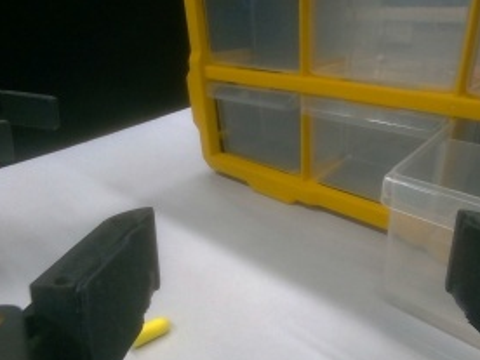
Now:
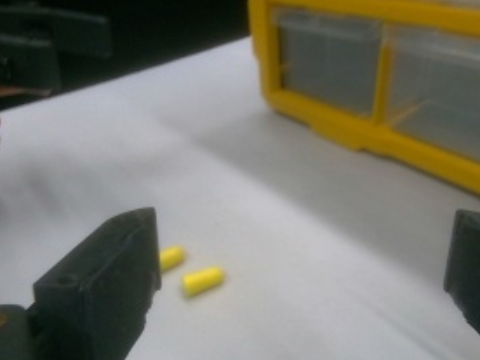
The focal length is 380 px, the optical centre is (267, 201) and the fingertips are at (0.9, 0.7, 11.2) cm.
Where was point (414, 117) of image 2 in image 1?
[338, 171]
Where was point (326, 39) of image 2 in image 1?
[257, 108]
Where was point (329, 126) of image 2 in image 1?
[265, 182]
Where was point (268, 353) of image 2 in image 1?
out of view
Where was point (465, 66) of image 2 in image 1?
[370, 128]
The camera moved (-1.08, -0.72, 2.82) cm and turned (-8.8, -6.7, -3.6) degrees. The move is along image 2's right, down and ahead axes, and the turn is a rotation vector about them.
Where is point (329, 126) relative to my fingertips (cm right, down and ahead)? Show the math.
In image 1: (265, 182)
Lens distortion: small
Without the rotation = (265, 182) rotated by (8.8, 6.7, 3.6) degrees = (313, 124)
Shift in x = 313 - 329 = -16 px
Pixels from centre = 313 - 267 = 46 px
Depth = (focal length × move right - pixels from centre × move ahead) / shift = (380 × (-1.08) - 46 × 2.82) / (-16) = (-410.4 - 129.72) / (-16) = -540.12 / (-16) = 33.8 cm
Right of the camera = (x - centre x) × depth / focal length = (329 - 267) × 33.8 / 380 = 5.5 cm
Down from the camera = (y - centre y) × depth / focal length = (126 - 201) × 33.8 / 380 = -6.7 cm
From the fingertips = (right, down, depth) - fingertips = (5.5, -6.7, 33.8) - (0.9, 0.7, 11.2) = (4.6, -7.4, 22.6) cm
Between the fingers? no
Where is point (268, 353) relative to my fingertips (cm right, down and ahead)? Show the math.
In image 1: out of view, so can't triangulate
Estimated depth ≈ 19.0 cm
Right of the camera = (x - centre x) × depth / focal length = (268 - 267) × 19.0 / 380 = 0.1 cm
Down from the camera = (y - centre y) × depth / focal length = (353 - 201) × 19.0 / 380 = 7.6 cm
From the fingertips = (right, down, depth) - fingertips = (0.1, 7.6, 19.0) - (0.9, 0.7, 11.2) = (-0.8, 6.9, 7.8) cm
Between the fingers? no
